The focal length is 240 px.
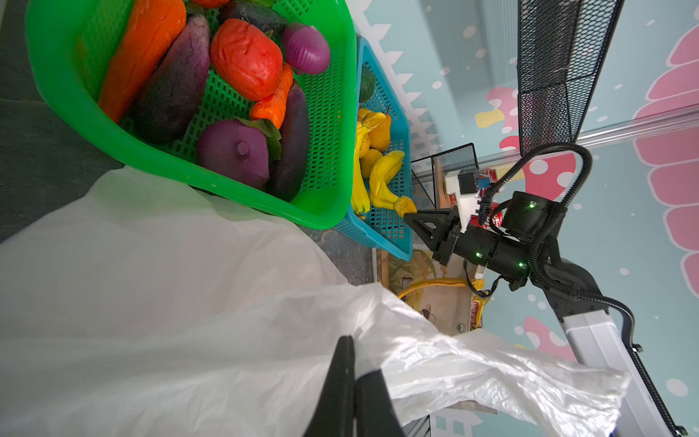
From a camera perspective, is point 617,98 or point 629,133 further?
point 629,133

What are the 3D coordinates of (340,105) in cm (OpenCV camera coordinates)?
(-1.9, -14.6, 36.1)

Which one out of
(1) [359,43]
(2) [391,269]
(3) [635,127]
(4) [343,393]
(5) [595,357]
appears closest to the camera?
(4) [343,393]

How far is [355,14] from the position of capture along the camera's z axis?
1.413ft

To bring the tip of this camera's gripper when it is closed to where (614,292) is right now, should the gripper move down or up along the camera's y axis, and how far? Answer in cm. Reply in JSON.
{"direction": "down", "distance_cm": 14.2}

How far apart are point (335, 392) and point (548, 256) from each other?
40.8cm

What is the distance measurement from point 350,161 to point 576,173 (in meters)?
0.774

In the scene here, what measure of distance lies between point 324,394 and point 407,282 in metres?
0.485

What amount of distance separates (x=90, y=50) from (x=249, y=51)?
0.123 meters

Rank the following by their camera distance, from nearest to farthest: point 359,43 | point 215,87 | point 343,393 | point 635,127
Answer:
point 343,393 < point 215,87 < point 359,43 < point 635,127

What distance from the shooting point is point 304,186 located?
1.122ft

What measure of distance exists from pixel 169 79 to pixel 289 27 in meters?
0.207

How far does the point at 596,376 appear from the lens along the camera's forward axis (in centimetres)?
13.7

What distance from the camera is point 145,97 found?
20.5cm

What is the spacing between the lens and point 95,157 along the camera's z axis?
200 millimetres

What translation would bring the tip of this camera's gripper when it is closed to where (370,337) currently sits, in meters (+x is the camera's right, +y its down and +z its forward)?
(0.009, 0.006, 0.023)

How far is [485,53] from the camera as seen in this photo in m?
0.499

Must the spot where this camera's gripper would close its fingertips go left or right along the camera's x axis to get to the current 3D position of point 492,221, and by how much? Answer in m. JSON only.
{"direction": "right", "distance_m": 0.225}

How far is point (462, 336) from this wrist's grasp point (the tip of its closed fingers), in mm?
76

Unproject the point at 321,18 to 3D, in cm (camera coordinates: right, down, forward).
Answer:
(-5.4, -29.8, 40.4)

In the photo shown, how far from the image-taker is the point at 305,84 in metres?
0.409

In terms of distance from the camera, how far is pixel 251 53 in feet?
0.825

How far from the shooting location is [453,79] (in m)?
0.556

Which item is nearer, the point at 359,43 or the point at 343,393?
the point at 343,393

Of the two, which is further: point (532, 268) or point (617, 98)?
point (617, 98)

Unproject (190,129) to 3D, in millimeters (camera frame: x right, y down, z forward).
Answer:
(-173, -81, 259)

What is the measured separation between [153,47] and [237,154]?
0.110 metres
